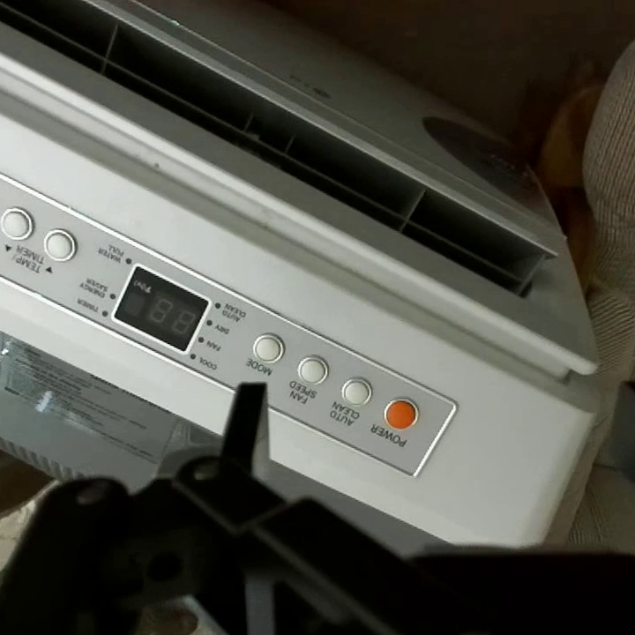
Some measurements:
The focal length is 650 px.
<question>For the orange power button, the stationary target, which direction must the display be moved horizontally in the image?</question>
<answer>right</answer>
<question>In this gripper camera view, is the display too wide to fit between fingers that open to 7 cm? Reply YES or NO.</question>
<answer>NO</answer>
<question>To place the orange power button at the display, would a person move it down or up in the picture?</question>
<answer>up</answer>
